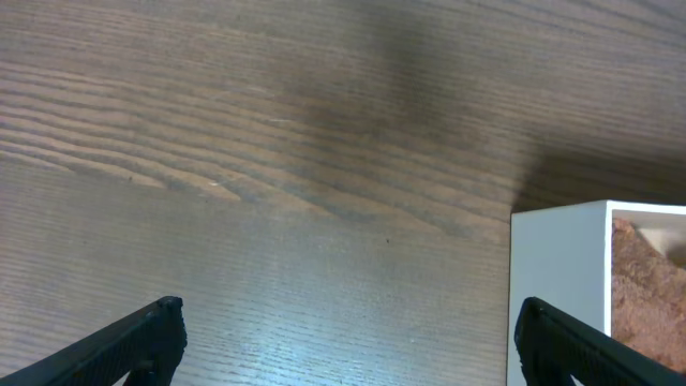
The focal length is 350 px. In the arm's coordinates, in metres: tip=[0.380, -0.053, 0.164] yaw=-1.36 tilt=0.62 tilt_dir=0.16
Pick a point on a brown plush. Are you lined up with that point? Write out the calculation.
Brown plush: pixel (649, 280)
Going straight down, the gripper lands at: (335, 274)
Error right in the picture ≈ 0.172 m
Error up in the picture ≈ 0.003 m
Picture right, in the arm's axes = (cos(yaw), sin(yaw)) = (cos(-1.36), sin(-1.36)) = (0.209, -0.978)
Picture up, in the arm's axes = (-sin(yaw), cos(yaw)) = (0.978, 0.209)
Move = error right × picture right + error up × picture up = 0.172 × (0.209, -0.978) + 0.003 × (0.978, 0.209) = (0.039, -0.168) m
New position = tip + move = (0.380, -0.053) + (0.039, -0.168) = (0.419, -0.221) m
Length of the move = √(0.039² + (-0.168)²) = 0.172 m
Lined up (within 0.02 m)? 0.172 ≥ 0.02, so no
